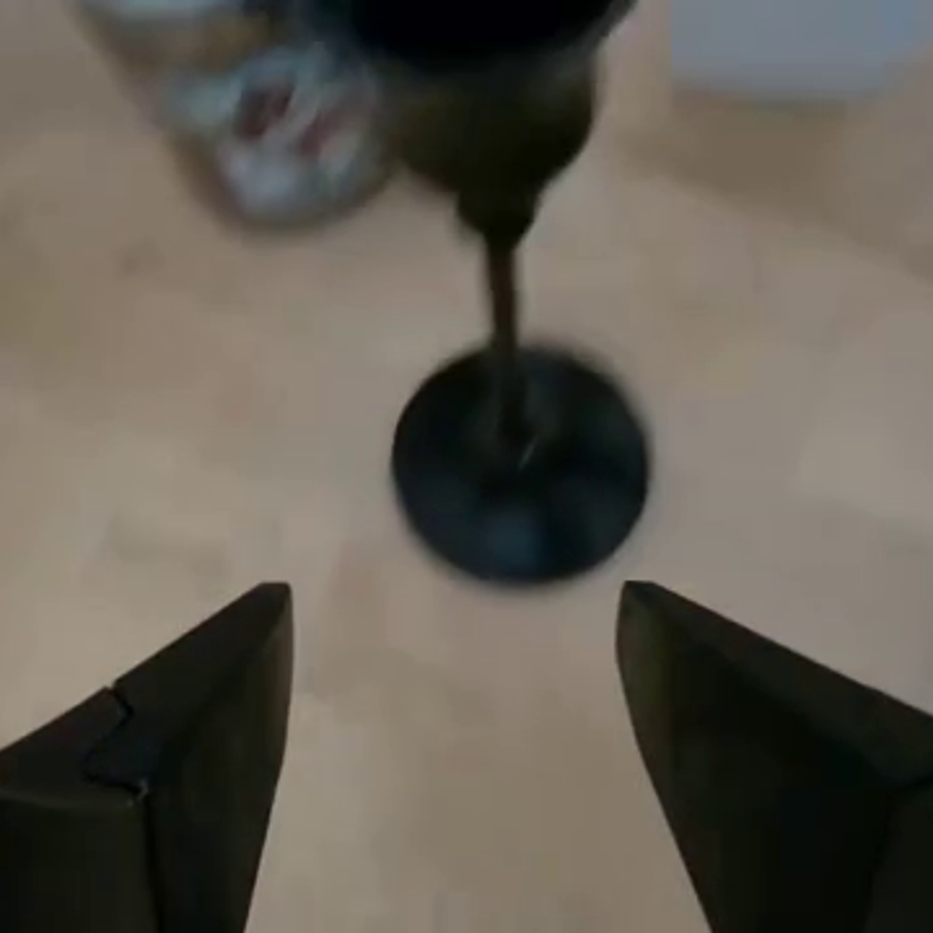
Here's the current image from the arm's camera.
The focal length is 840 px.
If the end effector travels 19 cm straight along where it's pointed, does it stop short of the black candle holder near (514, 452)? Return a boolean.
False

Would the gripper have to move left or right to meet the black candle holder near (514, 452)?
right

